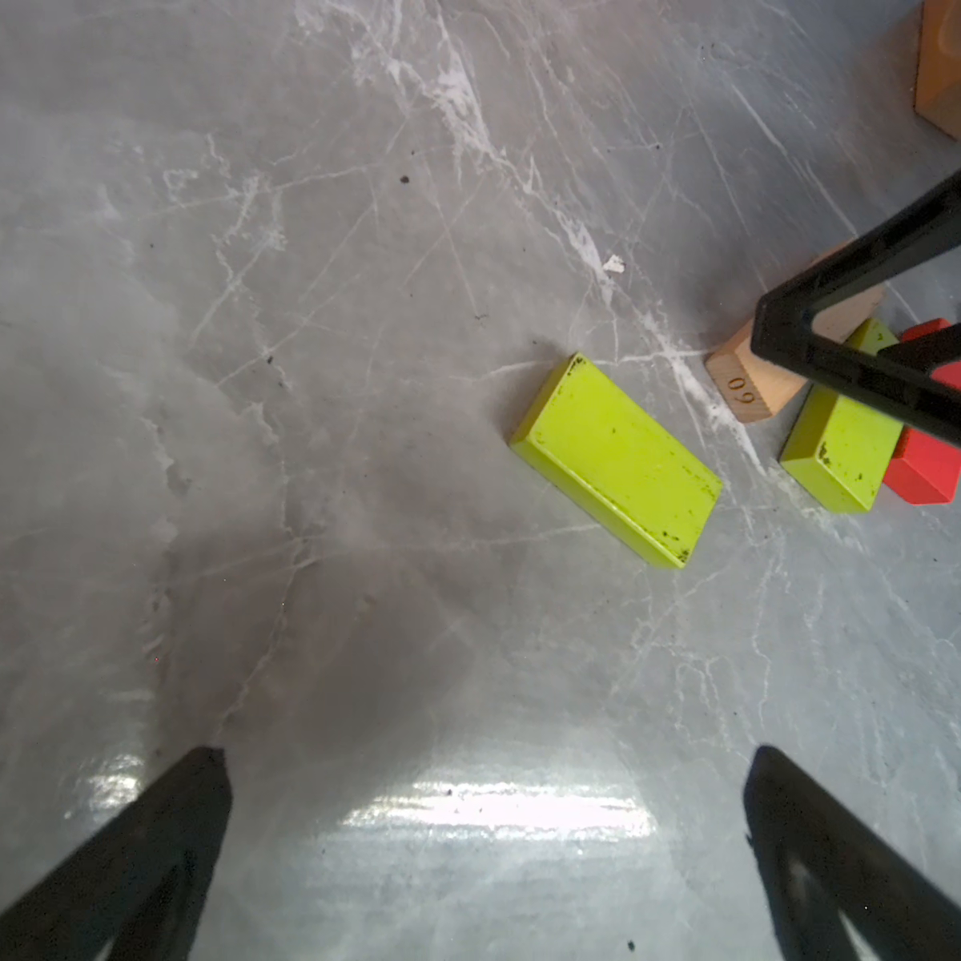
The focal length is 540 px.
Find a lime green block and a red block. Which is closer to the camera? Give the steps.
Lime green block: pixel (589, 438), depth ≈ 15.2 cm
Red block: pixel (925, 462), depth ≈ 19.5 cm
Comparison: 15.2 < 19.5
Closer: lime green block
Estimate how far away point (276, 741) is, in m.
0.132
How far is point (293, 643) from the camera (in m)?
0.136
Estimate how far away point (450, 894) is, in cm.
14.2
